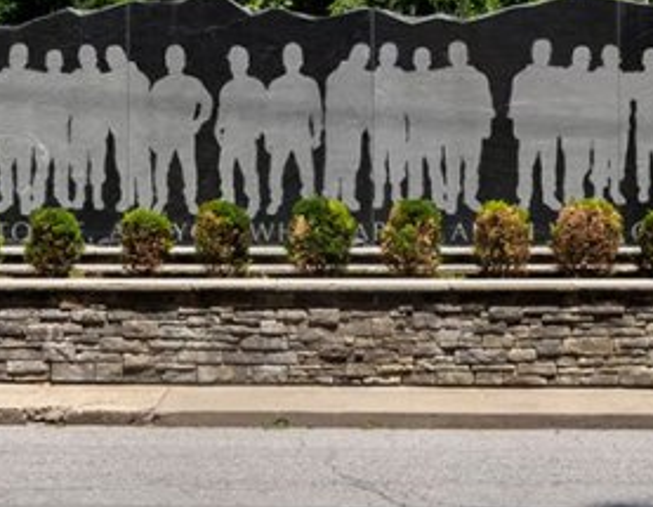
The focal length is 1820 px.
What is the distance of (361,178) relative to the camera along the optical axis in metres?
23.0

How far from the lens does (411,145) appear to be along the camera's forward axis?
22.9m

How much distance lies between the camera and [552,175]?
22842 millimetres

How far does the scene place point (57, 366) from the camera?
603 inches

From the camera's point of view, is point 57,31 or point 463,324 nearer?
point 463,324

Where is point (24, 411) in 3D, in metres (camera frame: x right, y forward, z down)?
(-2.22, 13.65, 1.16)

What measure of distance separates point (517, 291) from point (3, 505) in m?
6.22

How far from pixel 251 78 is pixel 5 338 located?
8.45m

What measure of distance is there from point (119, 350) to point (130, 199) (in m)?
8.10

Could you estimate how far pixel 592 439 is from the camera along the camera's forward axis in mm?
12889

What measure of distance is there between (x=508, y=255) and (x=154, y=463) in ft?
24.9

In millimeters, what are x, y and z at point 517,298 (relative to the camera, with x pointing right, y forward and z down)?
(1584, 15129, 371)

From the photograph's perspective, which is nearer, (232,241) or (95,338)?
(95,338)

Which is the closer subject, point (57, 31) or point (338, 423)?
point (338, 423)

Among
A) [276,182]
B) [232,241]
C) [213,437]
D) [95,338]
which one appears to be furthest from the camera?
[276,182]

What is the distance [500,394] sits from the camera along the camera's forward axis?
48.1ft

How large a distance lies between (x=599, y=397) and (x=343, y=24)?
31.2 ft

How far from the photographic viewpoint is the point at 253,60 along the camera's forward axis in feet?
75.7

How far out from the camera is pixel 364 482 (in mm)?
10848

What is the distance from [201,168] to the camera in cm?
2319

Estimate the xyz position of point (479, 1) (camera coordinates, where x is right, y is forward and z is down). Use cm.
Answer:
(418, 4930, -687)

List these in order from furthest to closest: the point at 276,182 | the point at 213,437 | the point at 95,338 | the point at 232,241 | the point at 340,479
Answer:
the point at 276,182, the point at 232,241, the point at 95,338, the point at 213,437, the point at 340,479

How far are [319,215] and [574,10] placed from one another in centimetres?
599
